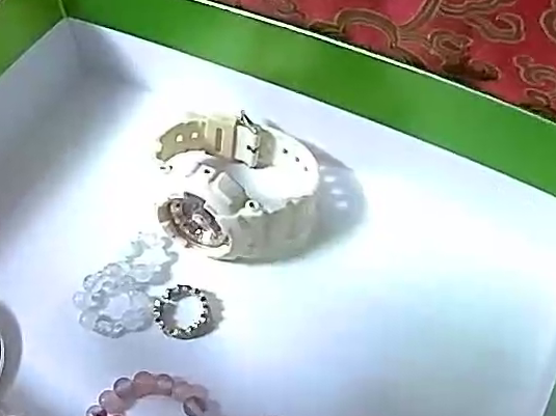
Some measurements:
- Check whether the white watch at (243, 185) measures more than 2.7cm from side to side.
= Yes.
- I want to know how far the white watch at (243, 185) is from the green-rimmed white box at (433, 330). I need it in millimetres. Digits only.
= 93
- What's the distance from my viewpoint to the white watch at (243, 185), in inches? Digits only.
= 9.8
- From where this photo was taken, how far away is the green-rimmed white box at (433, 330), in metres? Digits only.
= 0.238
